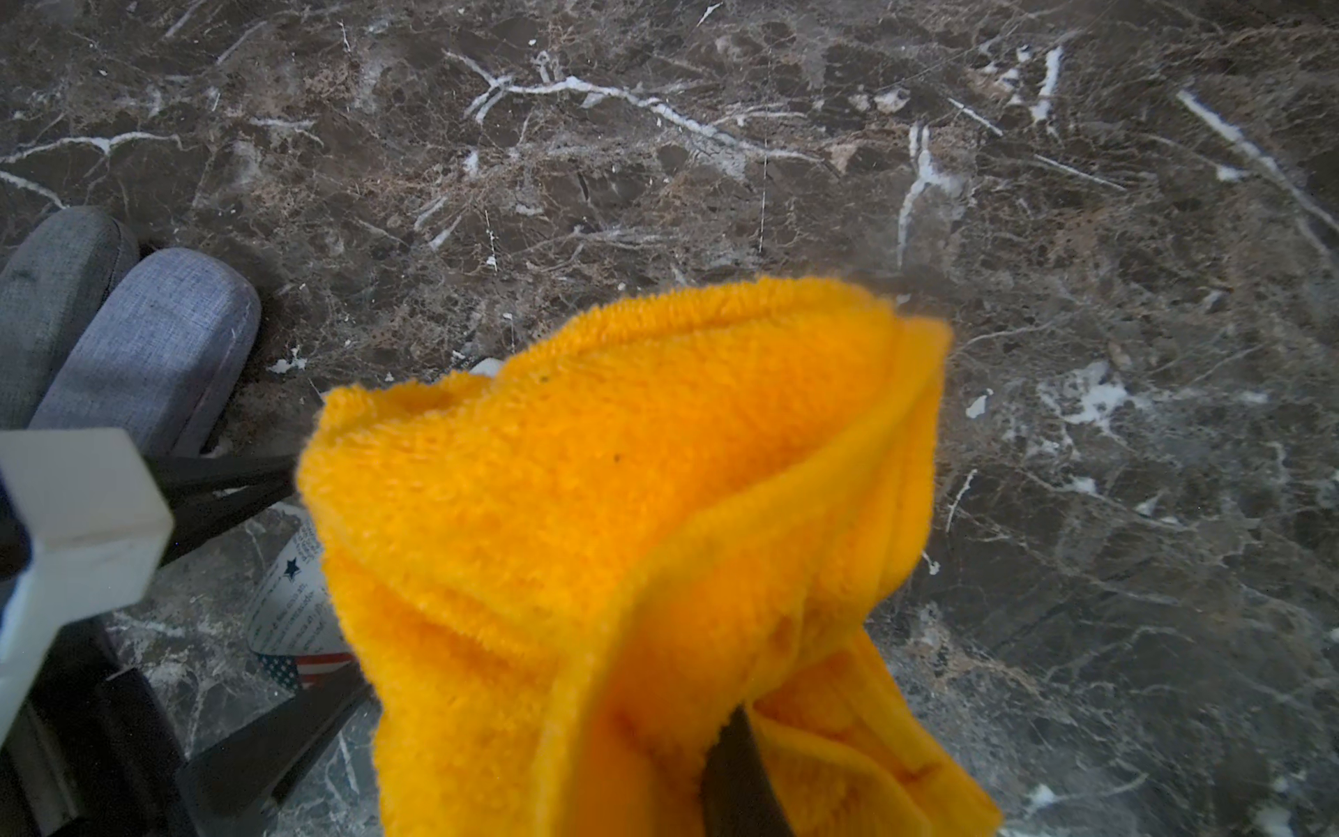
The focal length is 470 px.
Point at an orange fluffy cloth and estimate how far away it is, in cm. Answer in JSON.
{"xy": [621, 533], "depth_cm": 6.6}
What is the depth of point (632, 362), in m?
0.07
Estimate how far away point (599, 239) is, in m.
0.24
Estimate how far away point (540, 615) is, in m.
0.07
